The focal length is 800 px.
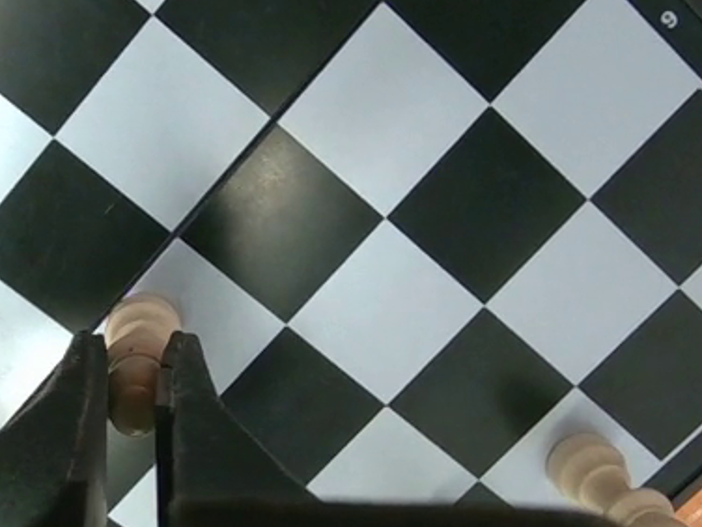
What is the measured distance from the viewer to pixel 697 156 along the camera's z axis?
0.190m

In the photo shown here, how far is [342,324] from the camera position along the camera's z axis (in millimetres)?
182

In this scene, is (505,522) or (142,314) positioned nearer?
(505,522)

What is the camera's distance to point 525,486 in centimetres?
20.7

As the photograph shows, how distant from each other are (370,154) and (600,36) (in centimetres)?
5.2

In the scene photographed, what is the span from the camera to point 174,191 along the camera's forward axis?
0.164 metres

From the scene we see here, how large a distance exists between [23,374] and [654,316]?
143 millimetres

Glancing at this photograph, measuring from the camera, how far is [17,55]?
0.148 meters

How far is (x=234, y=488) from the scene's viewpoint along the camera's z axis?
0.078 metres

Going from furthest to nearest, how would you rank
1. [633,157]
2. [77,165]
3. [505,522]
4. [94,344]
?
[633,157] > [77,165] > [94,344] > [505,522]

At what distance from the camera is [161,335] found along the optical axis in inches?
6.21

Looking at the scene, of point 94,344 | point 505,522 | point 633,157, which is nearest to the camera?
point 505,522

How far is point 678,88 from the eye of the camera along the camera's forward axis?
184 millimetres

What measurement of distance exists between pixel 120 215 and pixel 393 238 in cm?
5.9

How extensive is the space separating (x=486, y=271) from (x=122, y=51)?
92mm

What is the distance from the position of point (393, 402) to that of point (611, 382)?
0.051 meters

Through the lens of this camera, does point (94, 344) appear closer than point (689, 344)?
Yes

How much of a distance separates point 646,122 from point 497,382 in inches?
2.54

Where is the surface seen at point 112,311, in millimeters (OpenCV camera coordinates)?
(-51, 10, 166)

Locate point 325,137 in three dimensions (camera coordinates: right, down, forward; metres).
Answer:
(-0.006, -0.026, 0.168)

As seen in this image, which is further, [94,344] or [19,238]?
[19,238]

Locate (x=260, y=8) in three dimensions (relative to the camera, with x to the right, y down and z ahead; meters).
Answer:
(-0.018, -0.050, 0.157)

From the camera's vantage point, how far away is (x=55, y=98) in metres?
0.152
